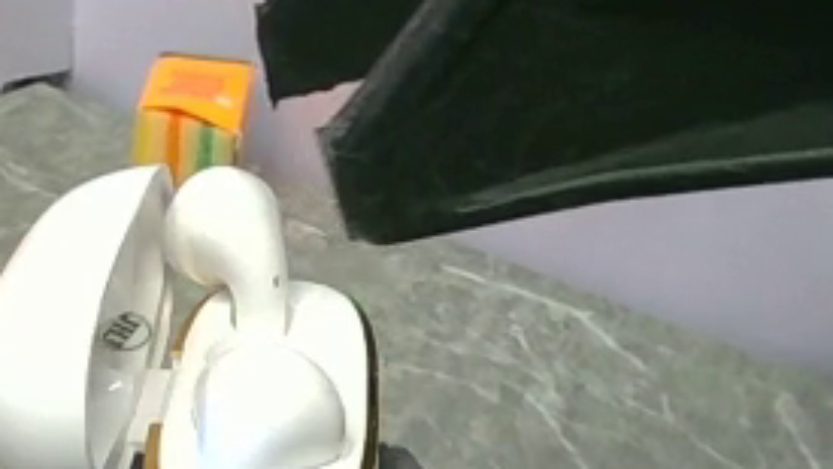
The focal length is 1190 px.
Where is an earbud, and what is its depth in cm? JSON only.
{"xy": [271, 419], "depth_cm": 11.1}
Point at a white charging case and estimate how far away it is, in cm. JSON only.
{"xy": [80, 379], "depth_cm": 10.5}
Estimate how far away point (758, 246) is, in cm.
74.6
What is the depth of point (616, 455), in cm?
61.9
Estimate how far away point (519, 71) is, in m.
0.128
